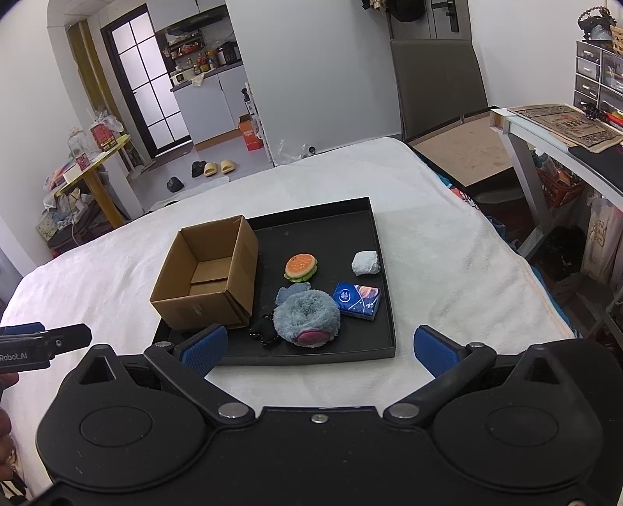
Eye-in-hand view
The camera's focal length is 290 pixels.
- In three-dimensional space, how far apart are the spot at pixel (x=331, y=19) and the spot at pixel (x=395, y=488) (millimeters)?
= 1863
- How far is the spot at pixel (x=416, y=215) from me, looking through this camera (millimeters)?
= 580
- I want to know how far the spot at pixel (x=298, y=34) is from the camera. I need it in millimeters.
= 1302
- I'd like the distance from the camera to the spot at pixel (x=331, y=19). I need it in millimeters.
= 1260
- Does the fluffy blue plush at (x=306, y=315) lie beyond 900 millimeters of the camera? Answer yes or no.
= No.
- What's the 3D distance the fluffy blue plush at (x=306, y=315) to the spot at pixel (x=298, y=34) (millimeters)?
= 1625
- Tell me how far into the scene the spot at pixel (x=395, y=488) sits, measured from the camera. I need it in millimeters.
= 35
- Guess how far the spot at pixel (x=439, y=287) is from the lens. I need it in millimeters.
= 445
